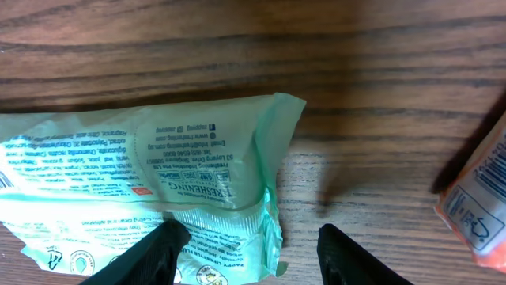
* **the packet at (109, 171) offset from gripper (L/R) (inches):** left: 1.9
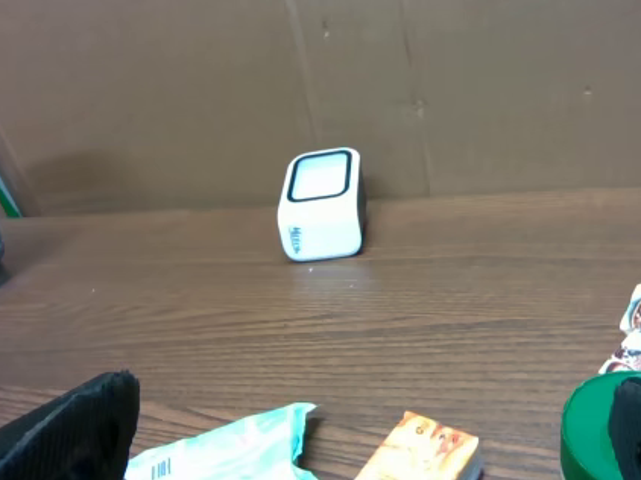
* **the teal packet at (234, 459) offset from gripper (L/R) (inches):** left: 3.4
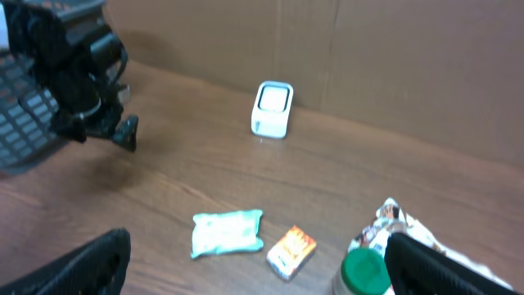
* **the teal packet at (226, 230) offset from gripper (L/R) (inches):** left: 2.4
